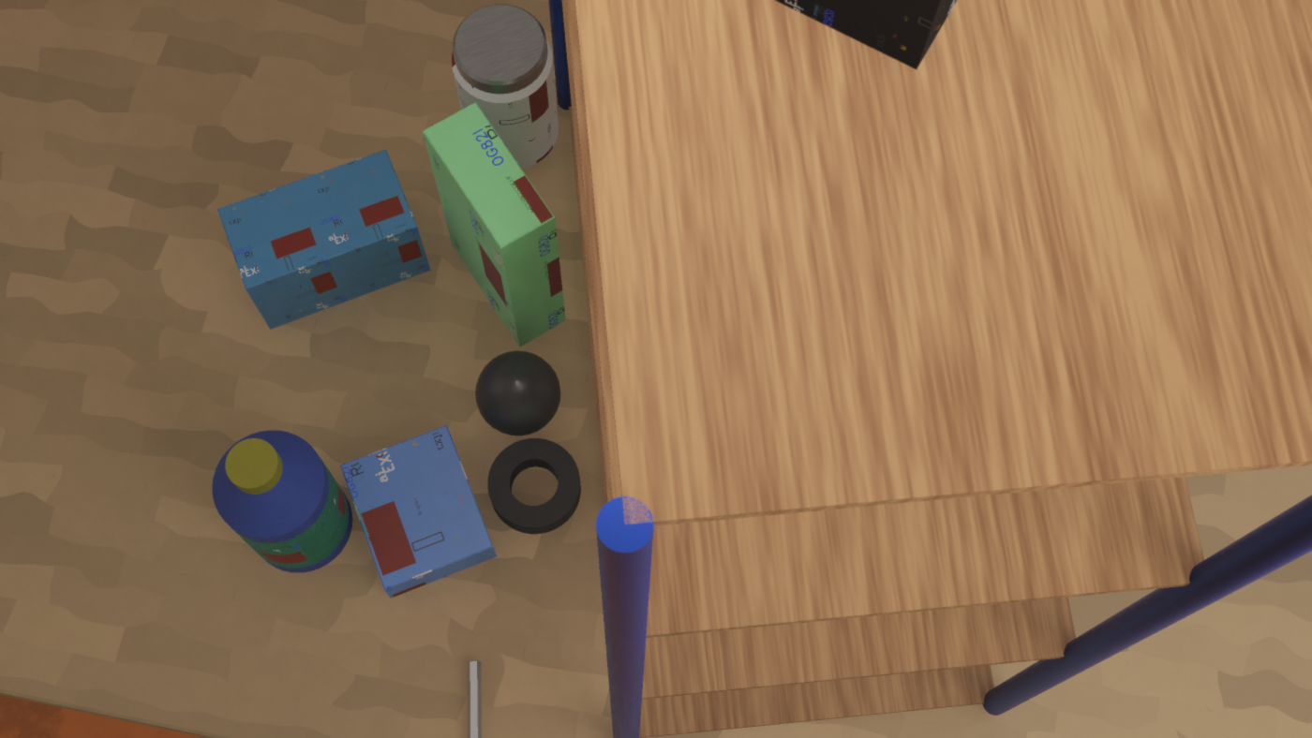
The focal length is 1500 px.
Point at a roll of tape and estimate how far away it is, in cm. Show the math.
Pixel: (522, 461)
Opposite edges: (534, 438), (534, 533)
Size in the image = 533 − 438 = 95 px
True size ≈ 6.4 cm
Depth = focal length × true size ÷ size in the image = 1500 × 6.4 ÷ 95 = 101.1 cm
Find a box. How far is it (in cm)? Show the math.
Pixel: (324, 239)
Opposite edges: (239, 270), (410, 209)
Size in the image = √((410 − 239)² + (270 − 209)²) = 182 px
True size ≈ 11.8 cm
Depth = focal length × true size ÷ size in the image = 1500 × 11.8 ÷ 182 = 97.3 cm
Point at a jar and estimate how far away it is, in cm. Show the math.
Pixel: (508, 78)
Opposite edges: (458, 90), (554, 82)
Size in the image = √((554 − 458)² + (90 − 82)²) = 96 px
True size ≈ 6.4 cm
Depth = focal length × true size ÷ size in the image = 1500 × 6.4 ÷ 96 = 100.0 cm
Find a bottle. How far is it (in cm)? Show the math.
Pixel: (282, 501)
Opposite edges: (245, 540), (323, 462)
Size in the image = √((323 − 245)² + (540 − 462)²) = 110 px
True size ≈ 6.4 cm
Depth = focal length × true size ÷ size in the image = 1500 × 6.4 ÷ 110 = 87.3 cm
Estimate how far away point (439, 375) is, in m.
1.032
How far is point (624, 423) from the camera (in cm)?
43.1
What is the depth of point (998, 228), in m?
0.455
